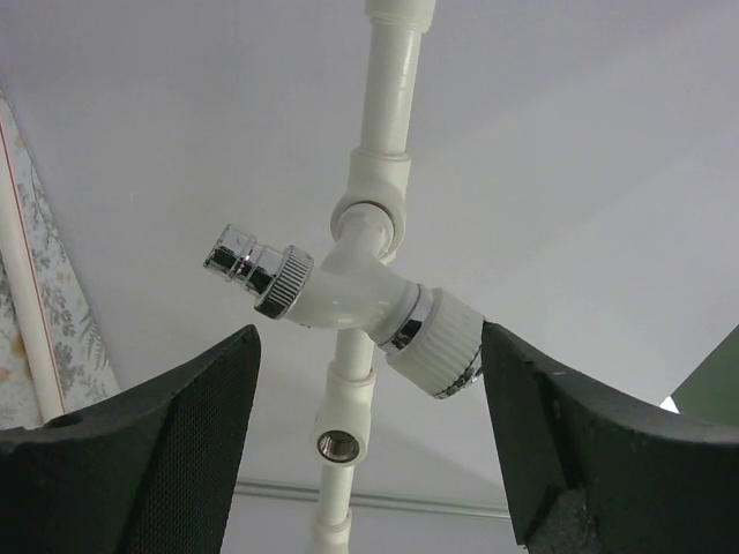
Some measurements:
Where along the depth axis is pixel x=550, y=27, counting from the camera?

Roughly 15.8 inches

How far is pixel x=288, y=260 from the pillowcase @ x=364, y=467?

Not in frame

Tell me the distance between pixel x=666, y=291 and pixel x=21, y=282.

Roughly 31.6 inches

